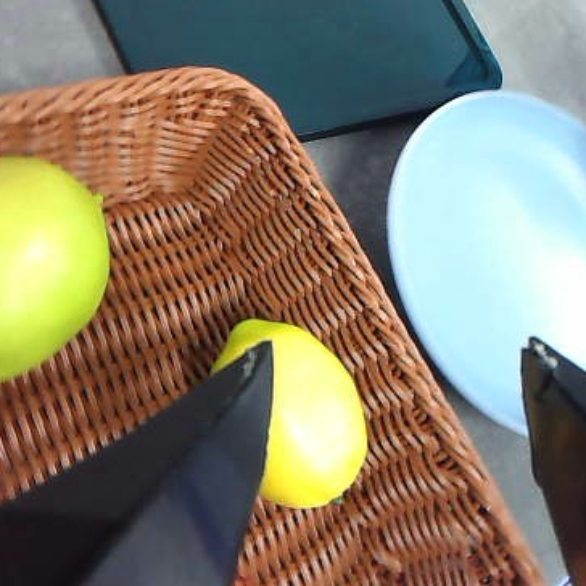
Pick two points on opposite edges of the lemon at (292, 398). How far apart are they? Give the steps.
Real span ≈ 7.6 cm
Opposite edges: (262, 320), (332, 500)
Span in the image = √((332 - 262)² + (500 - 320)²) = 193 px
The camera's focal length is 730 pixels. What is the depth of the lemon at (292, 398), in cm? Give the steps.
Depth = focal length × real span / span in the image = 730 × 7.6 / 193 = 28.7 cm
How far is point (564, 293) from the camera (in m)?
0.484
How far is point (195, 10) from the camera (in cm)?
42.9
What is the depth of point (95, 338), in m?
0.309
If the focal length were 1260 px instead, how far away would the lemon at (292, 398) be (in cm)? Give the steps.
Depth = focal length × real span / span in the image = 1260 × 7.6 / 193 = 49.6 cm
